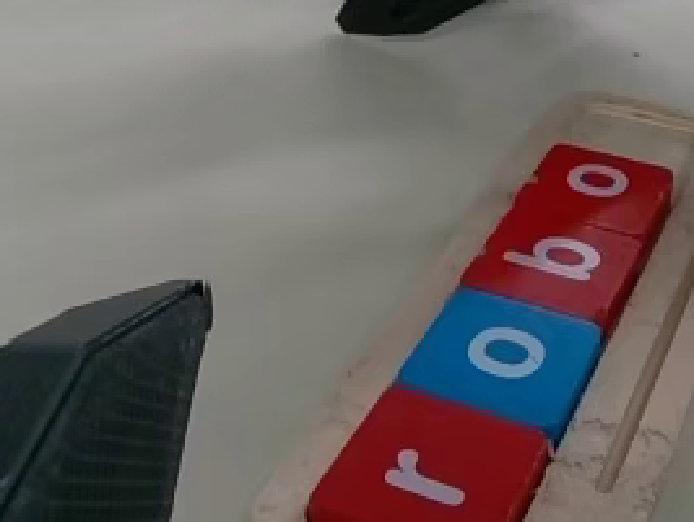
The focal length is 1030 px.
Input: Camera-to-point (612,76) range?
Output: Around 0.329 metres.
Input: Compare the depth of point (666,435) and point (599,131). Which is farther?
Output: Point (599,131).
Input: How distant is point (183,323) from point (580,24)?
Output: Around 0.292 metres.
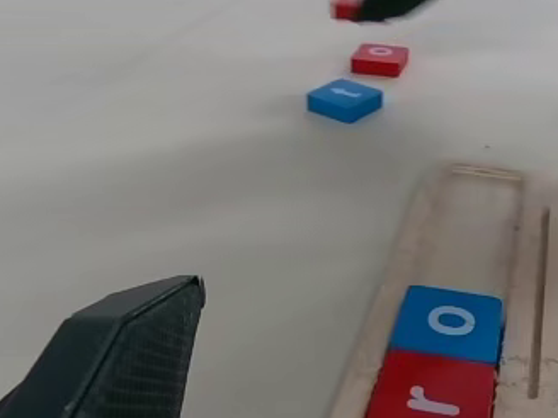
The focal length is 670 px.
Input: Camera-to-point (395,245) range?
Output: Around 0.265 metres.
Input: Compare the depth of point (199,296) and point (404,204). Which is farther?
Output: Point (404,204).
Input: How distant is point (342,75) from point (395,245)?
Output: Around 0.206 metres.
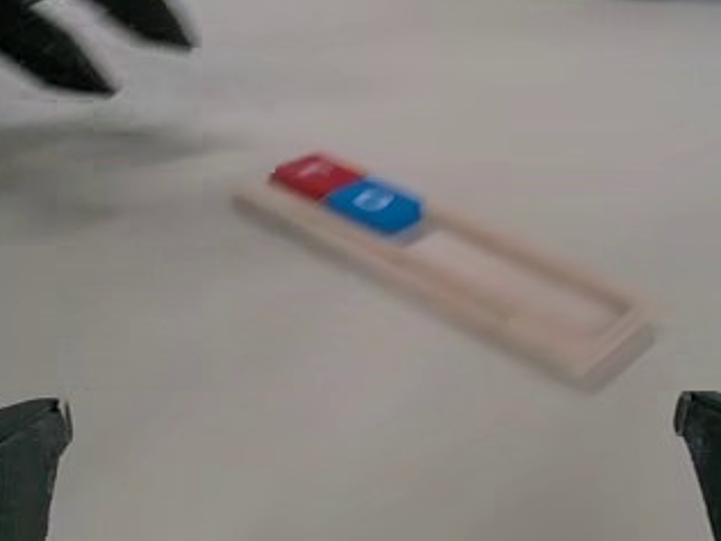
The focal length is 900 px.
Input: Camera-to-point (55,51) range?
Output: Around 0.380 metres.
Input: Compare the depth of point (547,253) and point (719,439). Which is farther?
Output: Point (547,253).
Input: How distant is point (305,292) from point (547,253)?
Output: Around 0.098 metres.
